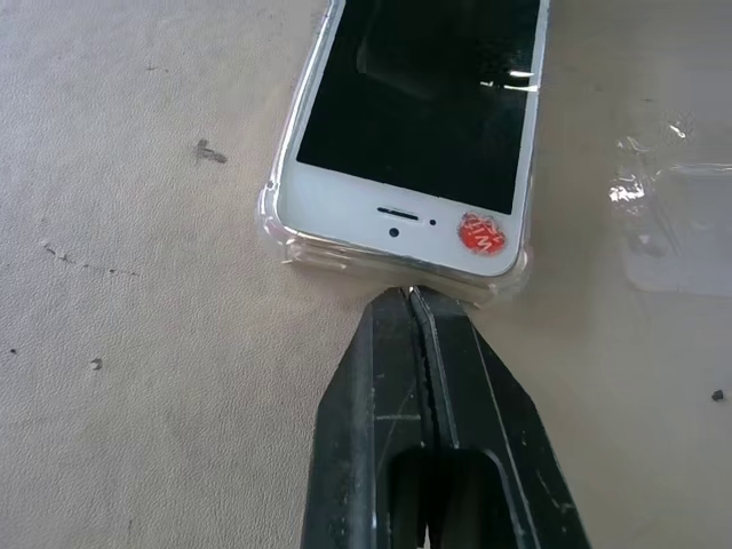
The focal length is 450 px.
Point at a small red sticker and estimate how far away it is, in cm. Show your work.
Location: (483, 235)
Opposite edges: (460, 224), (503, 246)
Apparent span = √((503 - 460)² + (246 - 224)²) = 48 px
Actual span ≈ 1.1 cm
Distance = focal length · actual span / apparent span = 450 · 1.1 / 48 = 10.3 cm
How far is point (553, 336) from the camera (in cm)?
10.6
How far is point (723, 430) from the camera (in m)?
0.106
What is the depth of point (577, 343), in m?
0.106
